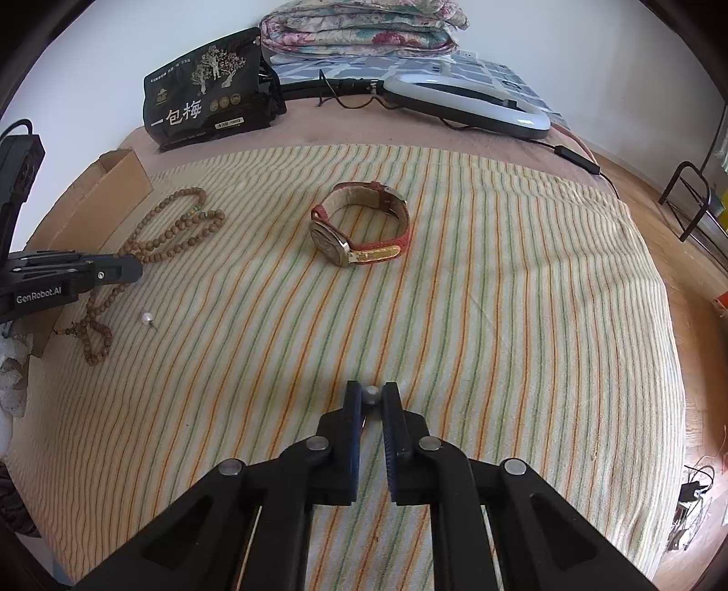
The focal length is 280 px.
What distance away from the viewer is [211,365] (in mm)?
133

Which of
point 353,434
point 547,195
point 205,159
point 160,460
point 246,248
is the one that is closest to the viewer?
point 353,434

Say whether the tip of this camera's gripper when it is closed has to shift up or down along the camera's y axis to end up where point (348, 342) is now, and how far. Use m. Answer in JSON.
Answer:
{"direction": "up", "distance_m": 0.023}

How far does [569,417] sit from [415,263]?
123 mm

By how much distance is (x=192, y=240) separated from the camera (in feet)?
0.581

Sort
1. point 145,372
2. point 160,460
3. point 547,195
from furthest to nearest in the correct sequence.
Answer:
point 547,195 → point 145,372 → point 160,460

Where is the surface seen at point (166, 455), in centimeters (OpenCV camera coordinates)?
(-10.8, 7.5, 10.8)

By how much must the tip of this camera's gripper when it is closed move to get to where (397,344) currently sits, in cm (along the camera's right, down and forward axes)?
(1.4, -2.2, 0.5)

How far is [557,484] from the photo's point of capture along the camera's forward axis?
0.310 feet

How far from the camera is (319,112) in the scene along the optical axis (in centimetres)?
30.4

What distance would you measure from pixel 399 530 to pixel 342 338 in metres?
0.096

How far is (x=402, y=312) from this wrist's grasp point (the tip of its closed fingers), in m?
0.044

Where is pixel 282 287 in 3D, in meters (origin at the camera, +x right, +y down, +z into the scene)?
(-0.048, -0.016, 0.154)

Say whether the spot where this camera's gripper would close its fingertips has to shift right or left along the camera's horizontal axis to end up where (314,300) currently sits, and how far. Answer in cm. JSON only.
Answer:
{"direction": "left", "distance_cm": 2.9}

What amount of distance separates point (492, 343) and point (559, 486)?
0.280ft

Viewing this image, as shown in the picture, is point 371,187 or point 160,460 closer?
point 160,460

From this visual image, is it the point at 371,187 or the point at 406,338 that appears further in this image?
the point at 371,187

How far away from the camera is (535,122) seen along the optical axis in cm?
24.0

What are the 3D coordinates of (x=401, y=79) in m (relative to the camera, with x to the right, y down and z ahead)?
(0.055, -0.369, 0.319)

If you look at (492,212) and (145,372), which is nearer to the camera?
(145,372)

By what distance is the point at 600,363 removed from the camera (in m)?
0.121

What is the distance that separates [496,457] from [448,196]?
17.1 centimetres

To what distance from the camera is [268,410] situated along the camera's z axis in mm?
122

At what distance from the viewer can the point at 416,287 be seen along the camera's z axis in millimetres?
150

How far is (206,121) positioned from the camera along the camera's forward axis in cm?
27.4

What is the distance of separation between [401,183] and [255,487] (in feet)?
0.678

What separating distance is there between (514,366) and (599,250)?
0.454ft
